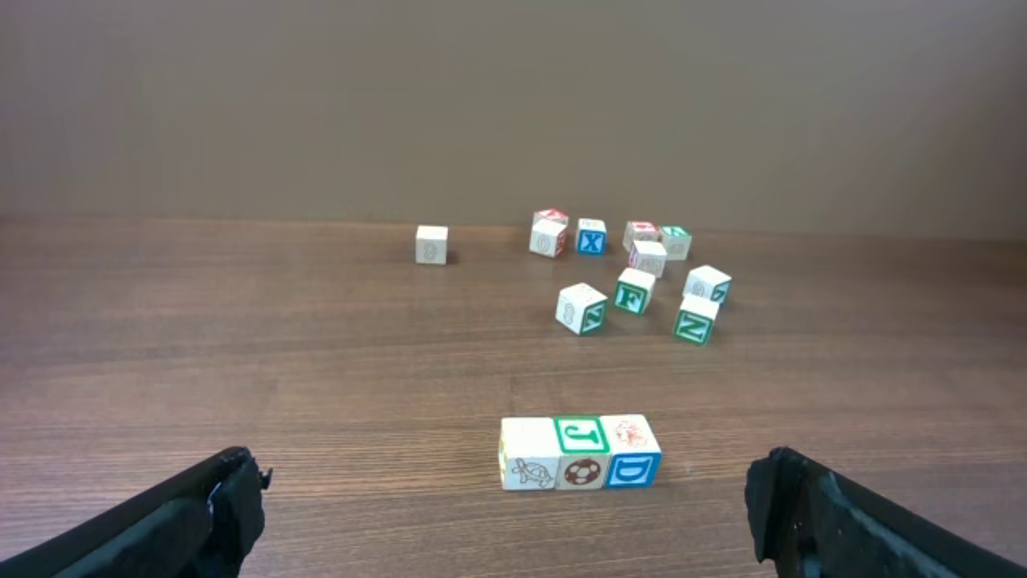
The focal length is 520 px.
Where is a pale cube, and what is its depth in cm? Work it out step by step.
Location: (530, 447)
Edge pixels: (529, 418), (529, 488)
Span in the image = 488 - 418 = 70 px
Real span ≈ 4.0 cm
Distance = focal length * real span / span in the image = 520 * 4.0 / 70 = 29.7 cm
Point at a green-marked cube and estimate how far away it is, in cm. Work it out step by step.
Location: (636, 281)
Edge pixels: (628, 310), (639, 270)
Span in the image = sqrt((639 - 628)^2 + (310 - 270)^2) = 41 px
Real span ≈ 4.0 cm
Distance = focal length * real span / span in the image = 520 * 4.0 / 41 = 50.7 cm
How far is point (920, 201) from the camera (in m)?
0.72
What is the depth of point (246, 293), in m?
0.46
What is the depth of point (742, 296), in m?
0.55
